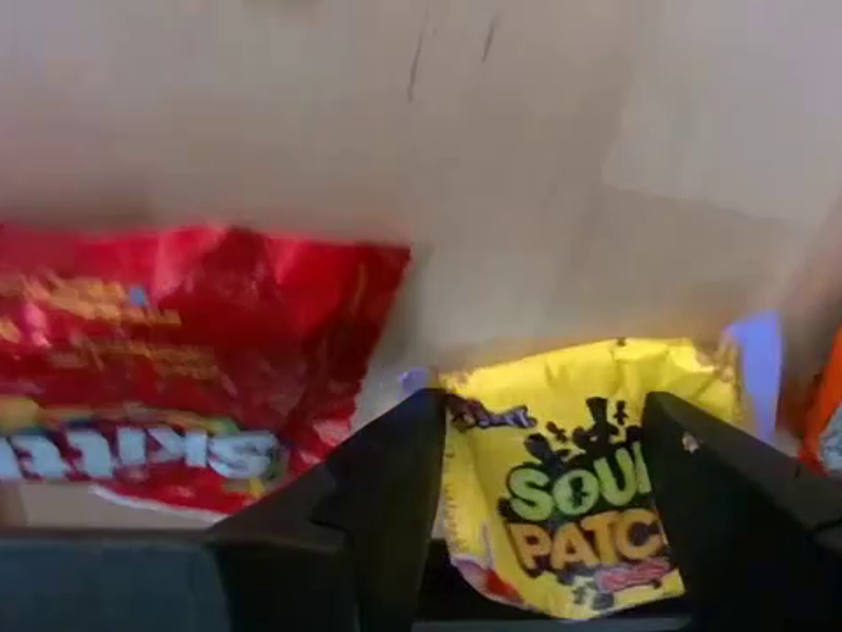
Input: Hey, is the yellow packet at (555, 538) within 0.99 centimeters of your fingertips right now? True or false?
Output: False.
